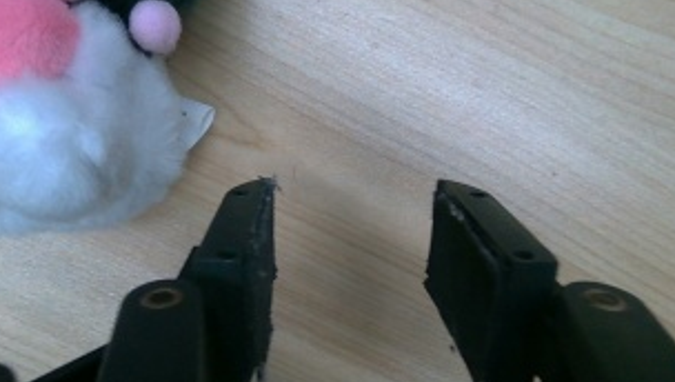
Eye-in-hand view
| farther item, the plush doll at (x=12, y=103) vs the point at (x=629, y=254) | point at (x=629, y=254) |
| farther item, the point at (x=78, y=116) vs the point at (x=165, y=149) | point at (x=165, y=149) |
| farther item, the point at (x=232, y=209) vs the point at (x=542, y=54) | point at (x=542, y=54) |
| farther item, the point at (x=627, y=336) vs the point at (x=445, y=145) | point at (x=445, y=145) |
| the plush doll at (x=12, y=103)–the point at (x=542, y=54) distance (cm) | 12.8 |
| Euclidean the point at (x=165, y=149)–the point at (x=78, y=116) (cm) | 2.4 |
